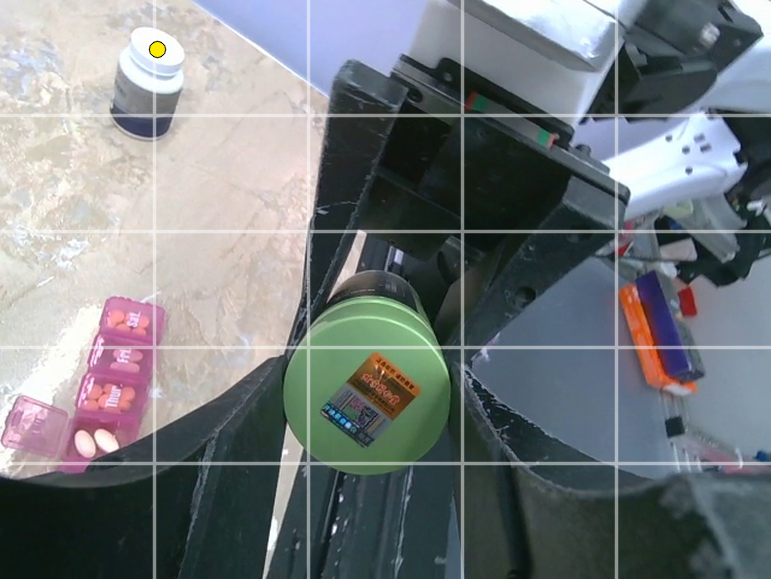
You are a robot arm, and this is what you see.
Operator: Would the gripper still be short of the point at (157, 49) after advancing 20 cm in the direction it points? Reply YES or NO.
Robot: YES
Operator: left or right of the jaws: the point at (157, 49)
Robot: Left
